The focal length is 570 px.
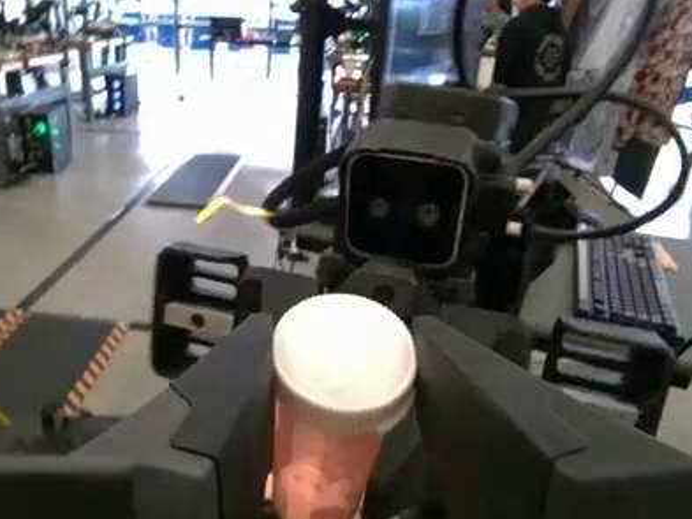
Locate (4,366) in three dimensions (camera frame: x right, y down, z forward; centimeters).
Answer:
(-133.3, 42.1, 209.4)

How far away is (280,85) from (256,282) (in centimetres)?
552.0

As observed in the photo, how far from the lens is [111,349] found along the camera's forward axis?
7.500ft

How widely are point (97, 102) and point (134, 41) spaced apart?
71.2 centimetres

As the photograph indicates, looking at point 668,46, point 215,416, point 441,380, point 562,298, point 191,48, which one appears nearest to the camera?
point 215,416

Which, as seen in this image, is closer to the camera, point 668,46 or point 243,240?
point 243,240

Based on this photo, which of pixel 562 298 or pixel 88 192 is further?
pixel 88 192

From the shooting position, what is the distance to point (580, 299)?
1.01 metres

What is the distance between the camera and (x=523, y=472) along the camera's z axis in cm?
6.6

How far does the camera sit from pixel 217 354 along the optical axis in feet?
0.28

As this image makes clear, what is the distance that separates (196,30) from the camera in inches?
210.72

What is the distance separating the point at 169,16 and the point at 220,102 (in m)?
0.94

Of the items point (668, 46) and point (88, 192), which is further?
point (668, 46)

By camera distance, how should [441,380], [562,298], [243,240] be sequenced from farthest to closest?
[243,240] > [562,298] > [441,380]

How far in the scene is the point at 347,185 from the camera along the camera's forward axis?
0.22 m

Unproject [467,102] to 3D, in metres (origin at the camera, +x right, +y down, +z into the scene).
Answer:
(0.054, -0.071, 0.263)

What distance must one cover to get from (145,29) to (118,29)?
0.29 metres

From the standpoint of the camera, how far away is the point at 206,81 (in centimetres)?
551.7

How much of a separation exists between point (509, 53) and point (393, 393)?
3981 mm

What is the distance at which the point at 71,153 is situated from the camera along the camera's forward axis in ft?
15.21

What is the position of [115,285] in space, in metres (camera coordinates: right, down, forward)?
(-1.164, 0.134, 2.769)

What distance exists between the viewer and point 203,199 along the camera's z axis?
3936 mm
